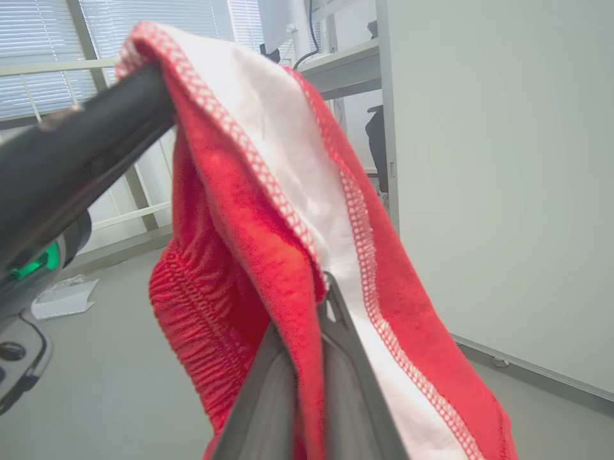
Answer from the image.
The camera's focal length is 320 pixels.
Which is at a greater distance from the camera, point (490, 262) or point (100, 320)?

Point (100, 320)

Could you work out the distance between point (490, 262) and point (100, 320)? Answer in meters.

Approx. 1.362 m

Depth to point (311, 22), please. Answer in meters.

Approx. 1.062 m

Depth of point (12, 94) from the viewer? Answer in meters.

Approx. 1.667 m

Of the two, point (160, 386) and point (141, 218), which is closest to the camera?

Point (160, 386)

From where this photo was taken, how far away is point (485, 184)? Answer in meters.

Approx. 0.611 m

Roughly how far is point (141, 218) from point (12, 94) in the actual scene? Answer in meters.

Approx. 0.927 m

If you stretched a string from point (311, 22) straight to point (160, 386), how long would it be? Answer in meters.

Approx. 1.216 m

